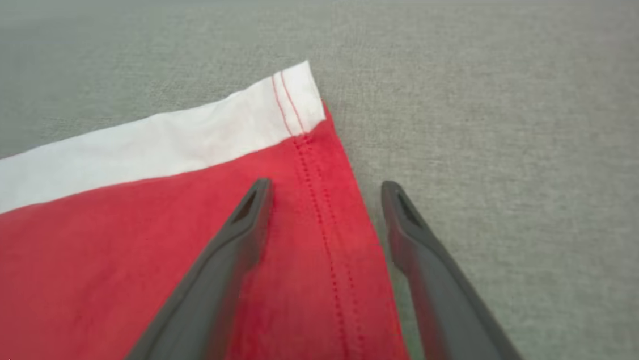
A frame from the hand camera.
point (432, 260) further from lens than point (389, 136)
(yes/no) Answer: No.
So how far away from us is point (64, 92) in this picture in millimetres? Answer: Approx. 182 millimeters.
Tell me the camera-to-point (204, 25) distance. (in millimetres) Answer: Approx. 198 millimeters.
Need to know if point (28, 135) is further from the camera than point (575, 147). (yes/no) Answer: Yes.
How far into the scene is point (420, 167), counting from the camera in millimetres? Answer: Approx. 119 millimeters.
